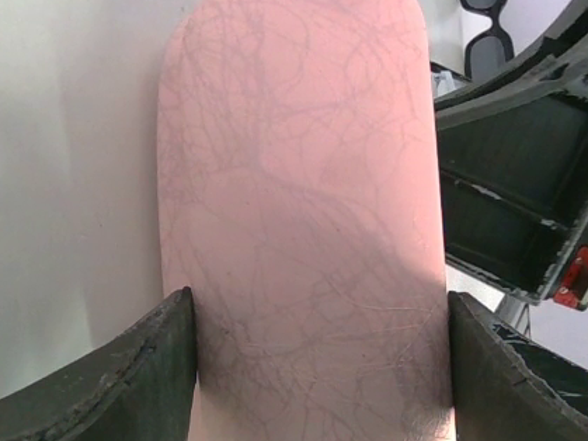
So how far away from us is the surface at (306,183) in this picture?
[A] 23.3 cm [B] 13.1 cm [C] 74.0 cm [D] 41.5 cm
B
So how far away from us is the pink case @ (295,106) in this picture?
[A] 6.3 cm [B] 13.3 cm [C] 3.0 cm
B
So how far away from us is the surface at (416,233) in this picture?
[A] 7.3 cm [B] 13.1 cm
B
So how far away from us is the surface at (317,31) in this picture?
[A] 6.5 cm [B] 27.7 cm [C] 13.5 cm
C
So how far away from us is the surface at (420,21) in this picture?
[A] 22.2 cm [B] 5.7 cm [C] 8.9 cm [D] 14.1 cm
D
So how far away from us is the surface at (372,333) in this picture?
[A] 12.7 cm [B] 7.3 cm [C] 22.0 cm [D] 4.2 cm
A
distance camera the surface at (136,438)
[A] 3.3 cm [B] 9.8 cm [C] 5.7 cm [D] 1.9 cm
B
depth from camera for the surface at (455,389)
[A] 13.4 cm [B] 2.8 cm [C] 6.1 cm [D] 1.3 cm
A
